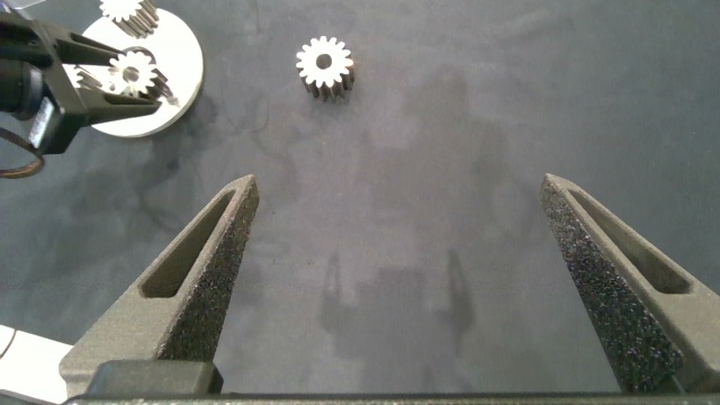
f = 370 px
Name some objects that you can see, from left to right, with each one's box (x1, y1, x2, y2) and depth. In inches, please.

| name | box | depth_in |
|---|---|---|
| metal gear | [73, 65, 104, 90] | 12.7 |
| white round plate | [83, 9, 204, 137] | 14.4 |
| metal gear | [108, 52, 160, 97] | 12.5 |
| metal gear | [296, 36, 354, 100] | 13.2 |

